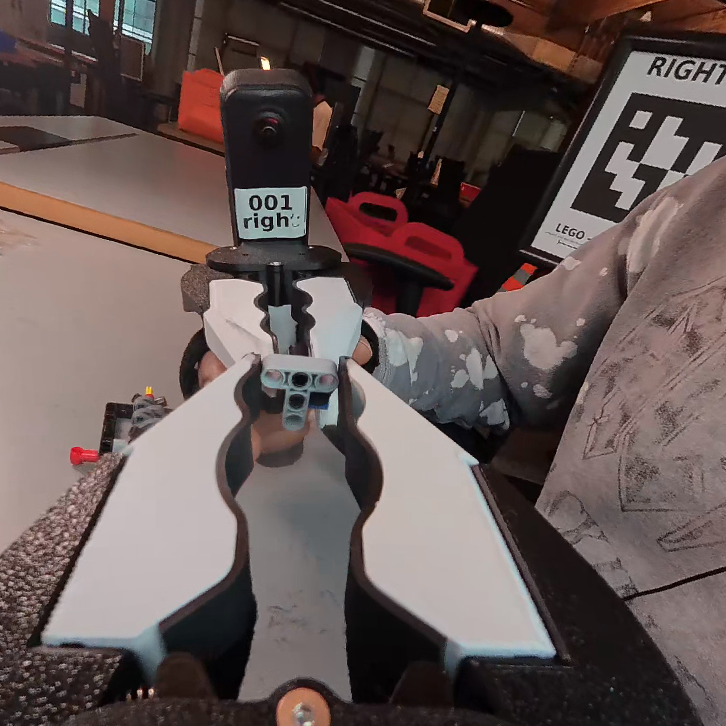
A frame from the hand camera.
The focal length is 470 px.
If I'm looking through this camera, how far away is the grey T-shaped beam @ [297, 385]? Around 142 mm.
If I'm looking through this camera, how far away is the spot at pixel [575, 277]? Around 413 mm.
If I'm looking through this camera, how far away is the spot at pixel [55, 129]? Around 1080 mm.
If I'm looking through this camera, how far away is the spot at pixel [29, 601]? Around 58 mm.
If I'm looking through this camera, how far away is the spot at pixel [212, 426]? Around 99 mm.
